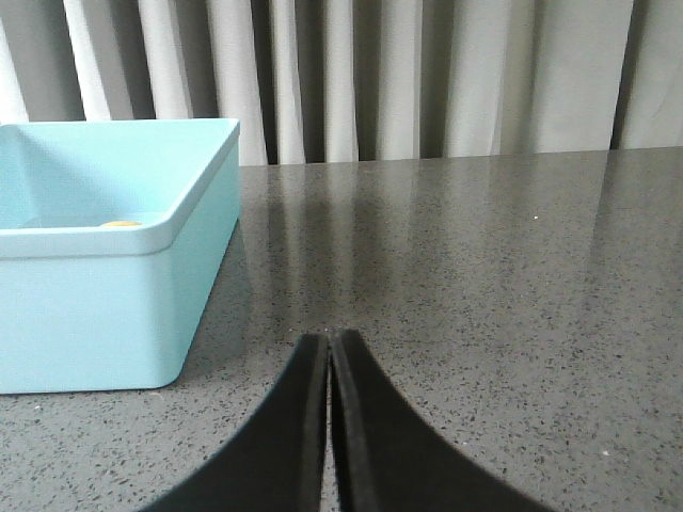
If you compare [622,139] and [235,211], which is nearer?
[235,211]

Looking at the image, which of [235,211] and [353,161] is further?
[353,161]

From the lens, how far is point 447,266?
454mm

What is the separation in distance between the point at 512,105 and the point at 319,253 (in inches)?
17.19

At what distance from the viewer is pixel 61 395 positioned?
309mm

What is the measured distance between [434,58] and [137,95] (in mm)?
424

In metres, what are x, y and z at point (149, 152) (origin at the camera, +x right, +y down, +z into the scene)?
(-0.199, -0.083, 0.544)

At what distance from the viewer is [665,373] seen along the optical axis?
0.321m

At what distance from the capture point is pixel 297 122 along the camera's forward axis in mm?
757

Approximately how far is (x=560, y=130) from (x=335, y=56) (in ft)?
1.152

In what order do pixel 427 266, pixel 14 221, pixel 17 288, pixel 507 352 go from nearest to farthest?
pixel 17 288 → pixel 507 352 → pixel 427 266 → pixel 14 221

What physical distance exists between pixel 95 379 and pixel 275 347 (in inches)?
4.28

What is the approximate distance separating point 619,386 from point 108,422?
293 mm

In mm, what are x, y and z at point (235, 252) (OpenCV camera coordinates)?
(-102, 19, 500)

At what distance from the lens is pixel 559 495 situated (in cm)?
24.6

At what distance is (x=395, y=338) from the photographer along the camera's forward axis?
0.355 metres

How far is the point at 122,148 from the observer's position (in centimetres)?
54.1

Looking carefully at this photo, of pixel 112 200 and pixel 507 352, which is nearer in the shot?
pixel 507 352

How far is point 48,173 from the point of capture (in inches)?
21.48

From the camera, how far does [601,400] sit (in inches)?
11.88

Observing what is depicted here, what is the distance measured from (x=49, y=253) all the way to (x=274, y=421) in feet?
0.753

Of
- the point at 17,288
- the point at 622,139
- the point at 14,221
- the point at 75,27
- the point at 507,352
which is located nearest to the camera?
the point at 17,288

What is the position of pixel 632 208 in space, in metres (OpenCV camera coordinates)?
(0.305, -0.025, 0.555)
